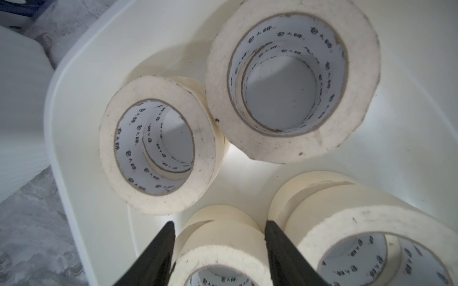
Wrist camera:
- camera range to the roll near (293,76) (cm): 17.9
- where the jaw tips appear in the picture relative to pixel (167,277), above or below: above
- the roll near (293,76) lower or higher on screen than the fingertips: higher
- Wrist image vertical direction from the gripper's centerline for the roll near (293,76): up
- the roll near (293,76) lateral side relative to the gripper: right
